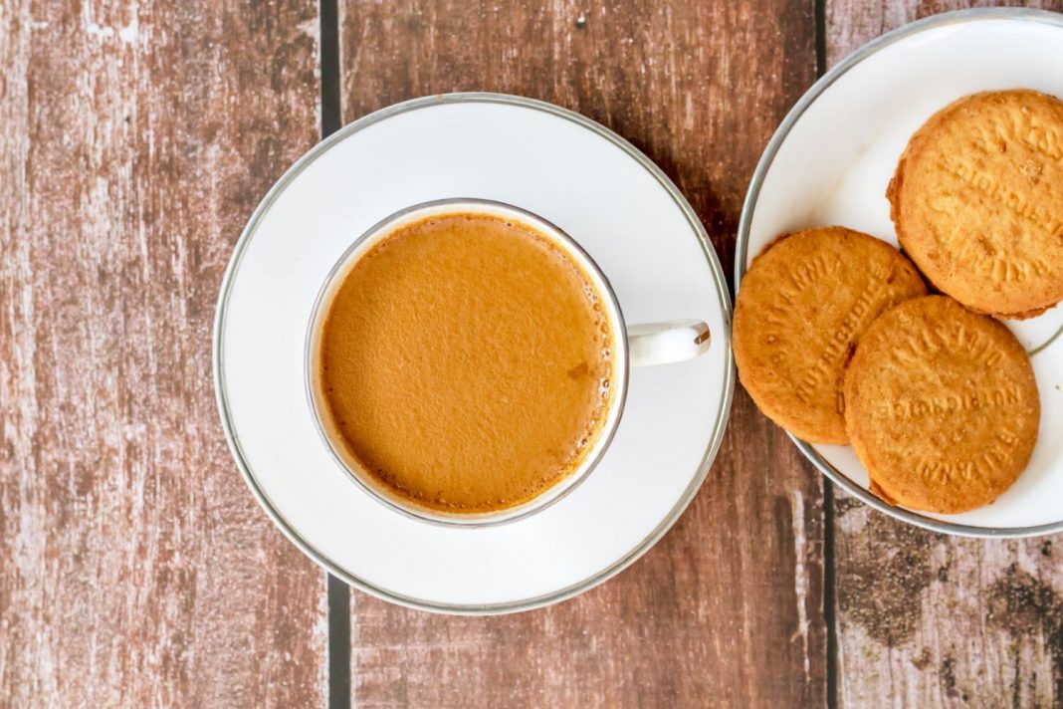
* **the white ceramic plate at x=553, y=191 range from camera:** 35.0 cm.
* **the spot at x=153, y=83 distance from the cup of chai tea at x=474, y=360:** 13.6 cm.
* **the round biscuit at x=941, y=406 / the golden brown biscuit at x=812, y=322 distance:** 4.2 cm.
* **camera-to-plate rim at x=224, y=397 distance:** 35.2 cm.
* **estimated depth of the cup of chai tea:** 33.9 cm.
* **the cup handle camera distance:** 31.5 cm.
